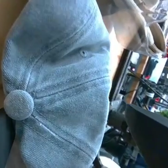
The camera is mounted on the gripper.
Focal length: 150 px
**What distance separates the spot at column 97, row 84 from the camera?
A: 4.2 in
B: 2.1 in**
A

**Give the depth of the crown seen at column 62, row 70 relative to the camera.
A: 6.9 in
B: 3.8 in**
B

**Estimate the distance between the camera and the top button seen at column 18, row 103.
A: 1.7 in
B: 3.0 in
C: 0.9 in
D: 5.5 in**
B

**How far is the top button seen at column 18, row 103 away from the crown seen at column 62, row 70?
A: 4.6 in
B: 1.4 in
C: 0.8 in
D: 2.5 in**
B

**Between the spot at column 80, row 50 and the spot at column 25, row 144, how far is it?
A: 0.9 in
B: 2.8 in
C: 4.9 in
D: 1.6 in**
B

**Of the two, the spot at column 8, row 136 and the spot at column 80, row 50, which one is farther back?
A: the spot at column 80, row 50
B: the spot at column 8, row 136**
A

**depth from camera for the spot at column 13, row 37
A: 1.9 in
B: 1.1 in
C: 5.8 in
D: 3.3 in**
D

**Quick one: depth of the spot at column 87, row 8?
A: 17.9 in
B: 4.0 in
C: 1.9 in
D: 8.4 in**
B

